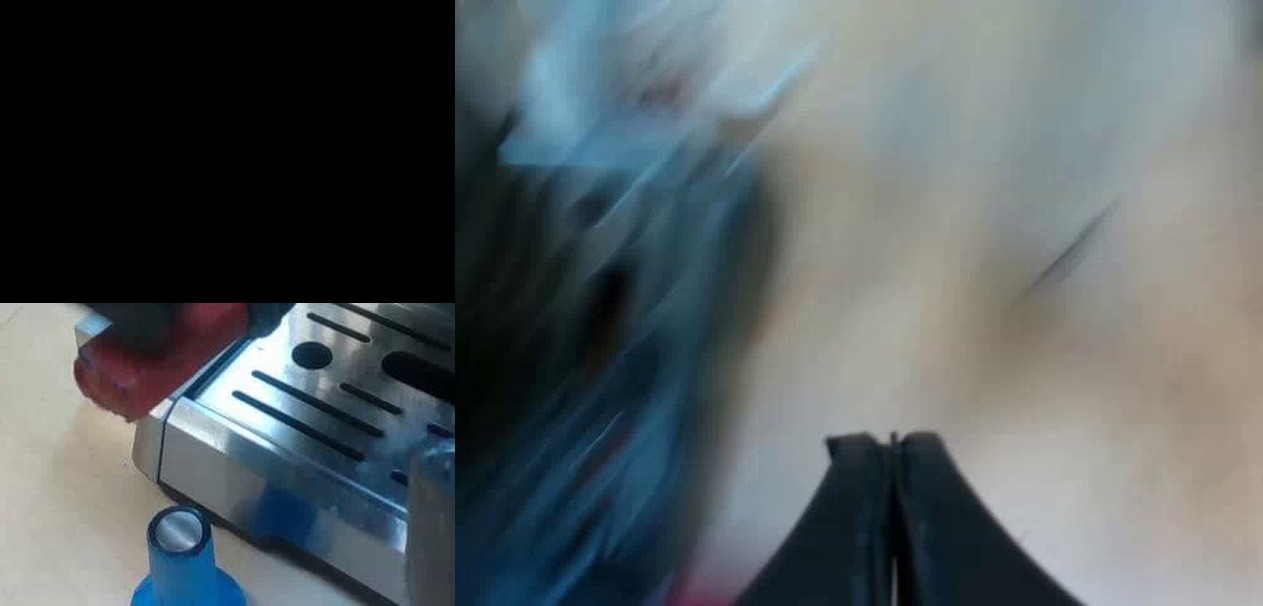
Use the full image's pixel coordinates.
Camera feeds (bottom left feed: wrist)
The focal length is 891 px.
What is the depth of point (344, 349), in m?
0.420
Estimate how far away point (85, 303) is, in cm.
23.6
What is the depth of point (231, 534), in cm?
41.6
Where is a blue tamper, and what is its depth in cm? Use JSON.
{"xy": [184, 592], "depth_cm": 34.7}
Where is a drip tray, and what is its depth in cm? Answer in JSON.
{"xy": [387, 400], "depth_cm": 39.4}
